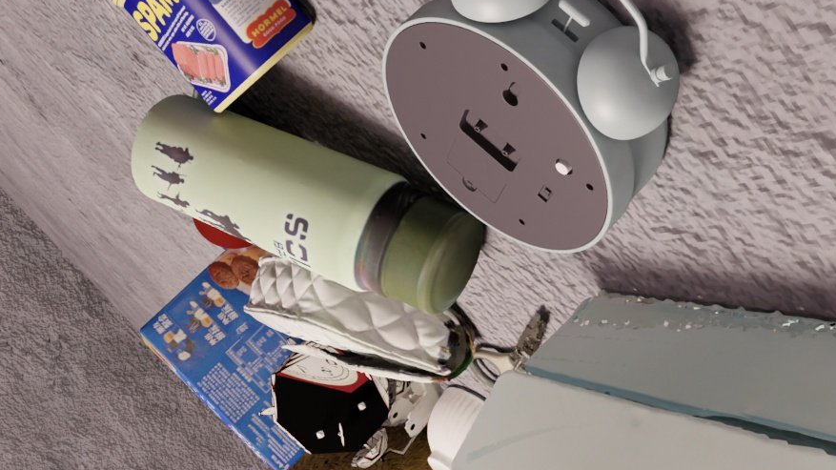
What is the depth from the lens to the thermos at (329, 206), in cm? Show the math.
Edges: (136, 137), (473, 272)
Physical size across the view ≈ 23.2 cm
Size in pixels = √((473 − 136)² + (272 − 137)²) = 363 px
Focal length ≈ 870 px
Distance from the camera = focal length × physical size / size in pixels = 870 × 23.2 / 363 = 55.6 cm
